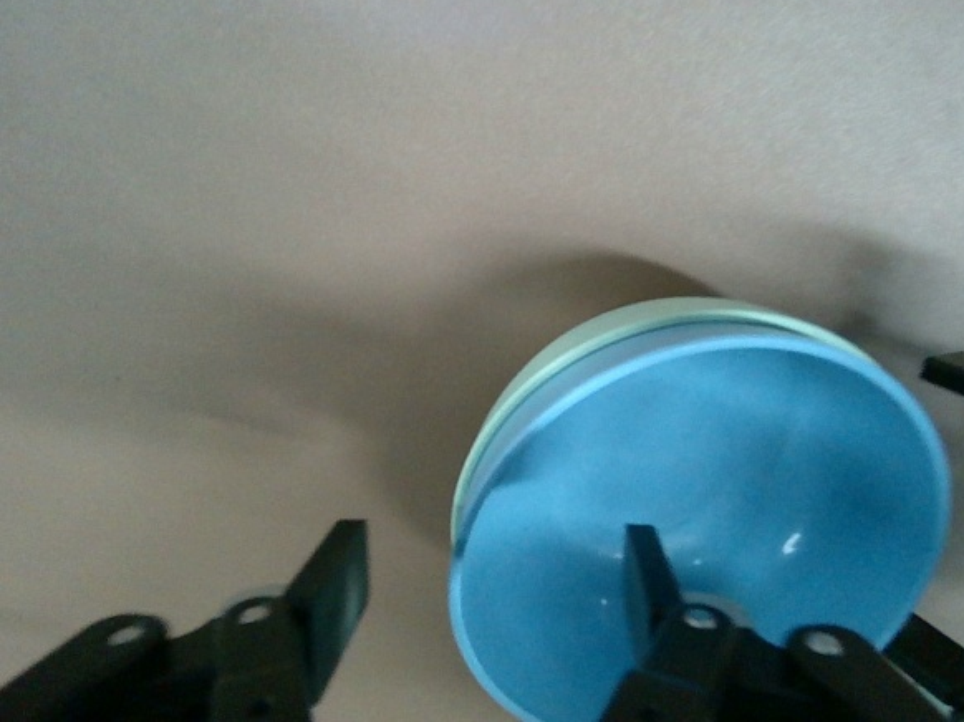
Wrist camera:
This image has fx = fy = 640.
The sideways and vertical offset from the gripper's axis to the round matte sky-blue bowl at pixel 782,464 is 3.6 inches to the right and 0.6 inches up.
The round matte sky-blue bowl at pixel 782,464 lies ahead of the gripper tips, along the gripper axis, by 1.7 inches.
